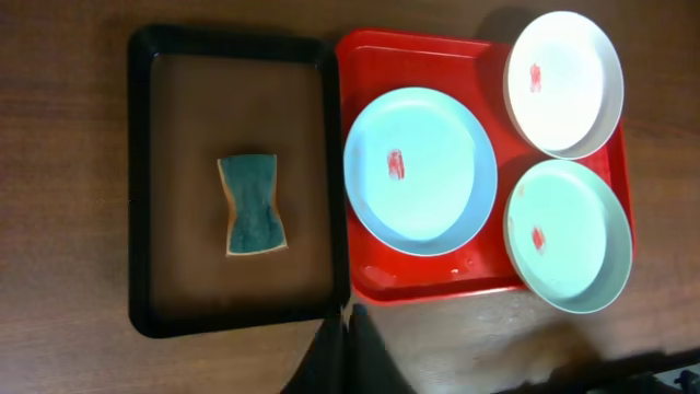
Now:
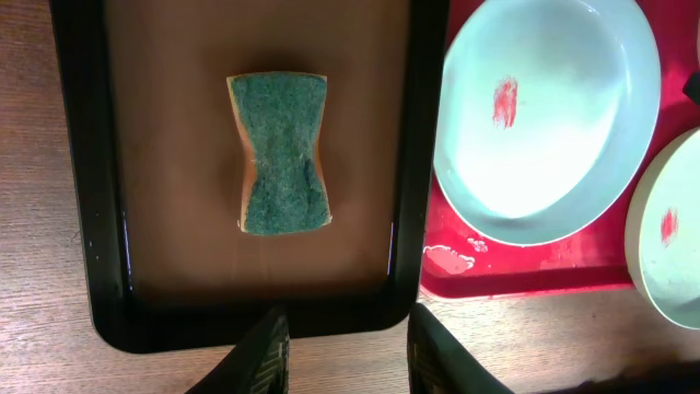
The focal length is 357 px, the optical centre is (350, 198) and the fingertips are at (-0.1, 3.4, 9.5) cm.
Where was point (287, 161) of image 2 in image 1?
[255, 205]
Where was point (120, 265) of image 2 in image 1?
[145, 288]
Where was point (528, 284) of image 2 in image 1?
[446, 289]
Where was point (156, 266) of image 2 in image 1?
[169, 288]
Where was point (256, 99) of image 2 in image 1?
[234, 169]
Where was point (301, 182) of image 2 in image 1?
[264, 218]
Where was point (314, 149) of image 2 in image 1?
[272, 197]
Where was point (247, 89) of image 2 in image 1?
[229, 164]
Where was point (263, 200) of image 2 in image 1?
[240, 230]
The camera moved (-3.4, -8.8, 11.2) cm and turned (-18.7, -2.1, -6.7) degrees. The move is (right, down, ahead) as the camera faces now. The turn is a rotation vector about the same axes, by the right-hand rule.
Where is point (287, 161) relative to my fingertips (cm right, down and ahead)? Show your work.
Same point in image 1: (255, 205)
Lens distortion: small
With the camera's turn undone = (255, 205) rotated by (18.7, 2.1, 6.7) degrees = (271, 74)
Parallax in y = 74 - 161 = -87 px
Pixels from centre = 74 - 198 = -124 px
Depth = (focal length × move down - pixels from centre × move ahead) / parallax = (357 × (-8.8) - (-124) × 11.2) / (-87) = (-3141.6 - (-1388.8)) / (-87) = -1752.8 / (-87) = 20.1 cm
Right of the camera = (x - centre x) × depth / focal length = (287 - 350) × 20.1 / 357 = -3.5 cm
Down from the camera = (y - centre y) × depth / focal length = (161 - 198) × 20.1 / 357 = -2.1 cm
From the fingertips = (right, down, depth) - fingertips = (-3.5, -2.1, 20.1) - (-0.1, 3.4, 9.5) = (-3.4, -5.5, 10.6) cm
Between the fingers? no
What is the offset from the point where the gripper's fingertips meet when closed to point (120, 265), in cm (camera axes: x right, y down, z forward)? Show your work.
Same point in image 1: (145, 288)
Lens distortion: small
With the camera's turn undone = (145, 288) rotated by (18.7, 2.1, 6.7) degrees = (163, 146)
Parallax in y = 146 - 265 = -119 px
Pixels from centre = 146 - 198 = -52 px
Depth = (focal length × move down - pixels from centre × move ahead) / parallax = (357 × (-8.8) - (-52) × 11.2) / (-119) = (-3141.6 - (-582.4)) / (-119) = -2559.2 / (-119) = 21.5 cm
Right of the camera ≈ -14.0 cm
Down from the camera ≈ 4.1 cm
From the fingertips = (right, down, depth) - fingertips = (-14.0, 4.1, 21.5) - (-0.1, 3.4, 9.5) = (-13.9, 0.7, 12.0) cm
Between the fingers? no
